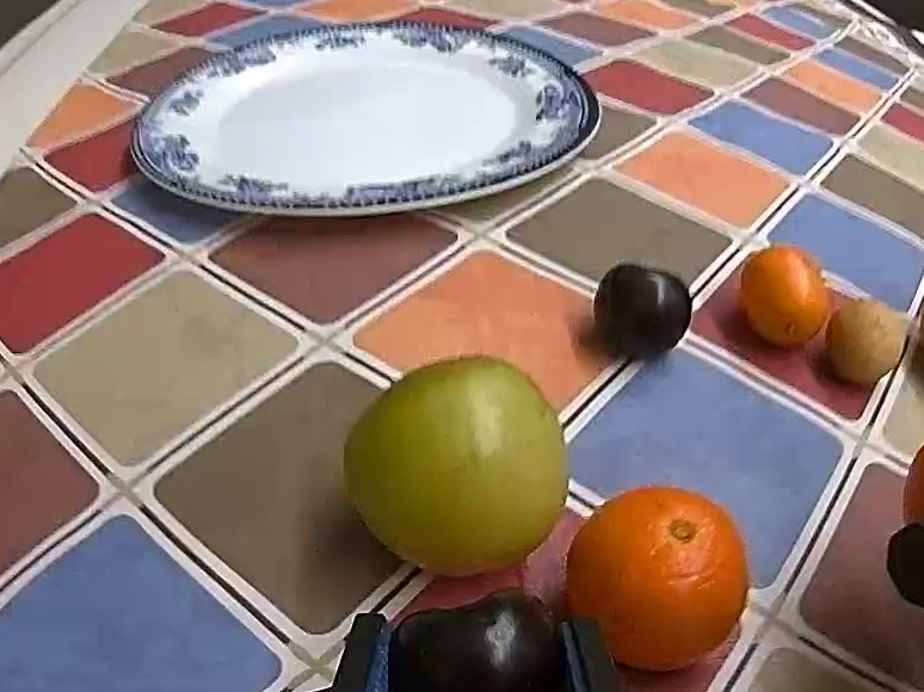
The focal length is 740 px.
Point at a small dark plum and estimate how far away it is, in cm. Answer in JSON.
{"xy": [639, 300], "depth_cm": 20.7}
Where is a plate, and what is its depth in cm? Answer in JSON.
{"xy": [374, 117], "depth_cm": 31.4}
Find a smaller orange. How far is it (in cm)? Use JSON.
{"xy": [784, 295], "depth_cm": 21.4}
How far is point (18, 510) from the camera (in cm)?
17.3
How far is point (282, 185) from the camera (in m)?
0.26
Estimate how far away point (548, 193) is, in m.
0.28
